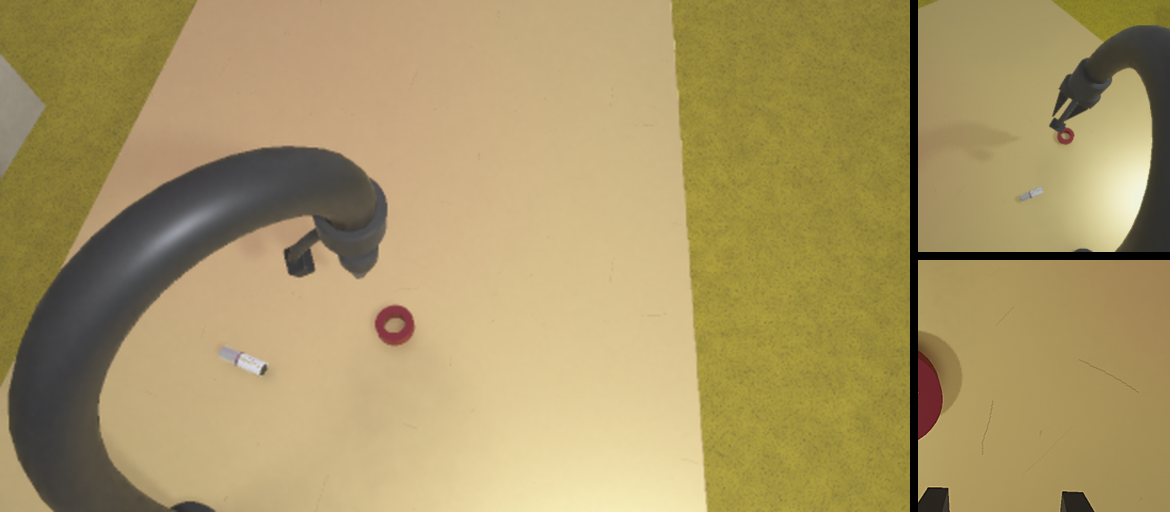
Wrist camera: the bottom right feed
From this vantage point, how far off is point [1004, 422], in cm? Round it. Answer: 25
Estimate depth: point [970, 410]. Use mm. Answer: 241
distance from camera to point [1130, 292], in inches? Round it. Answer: 10
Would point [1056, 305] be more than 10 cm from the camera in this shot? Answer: Yes
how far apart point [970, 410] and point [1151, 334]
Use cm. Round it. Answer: 13
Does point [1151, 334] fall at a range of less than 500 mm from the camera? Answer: Yes
